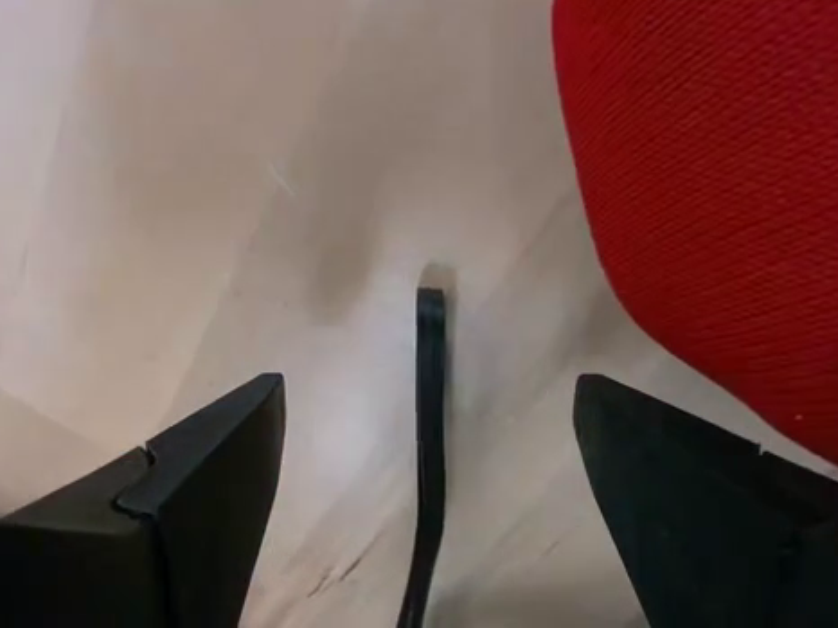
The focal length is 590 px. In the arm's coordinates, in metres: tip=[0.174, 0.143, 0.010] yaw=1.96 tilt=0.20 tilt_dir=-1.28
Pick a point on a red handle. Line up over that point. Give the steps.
Red handle: at (770, 179)
Going straight down, the gripper lands at: (439, 379)
Error right in the image ≈ 0.036 m
Error up in the image ≈ 0.047 m
Image right, in the arm's axes = (cos(yaw), sin(yaw)) = (cos(1.96), sin(1.96)) = (-0.379, 0.925)
Image up, in the arm's axes = (-sin(yaw), cos(yaw)) = (-0.925, -0.379)
Move = error right × image right + error up × image up = 0.036 × (-0.379, 0.925) + 0.047 × (-0.925, -0.379) = (-0.057, 0.015) m
Goal = tip + move = (0.174, 0.143) + (-0.057, 0.015) = (0.117, 0.158) m
Distance to move = √((-0.057)² + 0.015²) = 0.059 m
Lined up already (within 0.02 m)? 0.059 ≥ 0.02, so no
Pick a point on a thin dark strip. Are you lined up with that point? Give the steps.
Thin dark strip: at (430, 429)
Going straight down, the gripper lands at: (439, 379)
Error right in the image ≈ -0.002 m
Error up in the image ≈ -0.012 m
Image right, in the arm's axes = (cos(yaw), sin(yaw)) = (cos(1.96), sin(1.96)) = (-0.379, 0.925)
Image up, in the arm's axes = (-sin(yaw), cos(yaw)) = (-0.925, -0.379)
Move = error right × image right + error up × image up = -0.002 × (-0.379, 0.925) + (-0.012) × (-0.925, -0.379) = (0.012, 0.003) m
Goal = tip + move = (0.174, 0.143) + (0.012, 0.003) = (0.186, 0.146) m
Distance to move = √(0.012² + 0.003²) = 0.012 m
Lined up (within 0.02 m)? 0.012 < 0.02, so yes
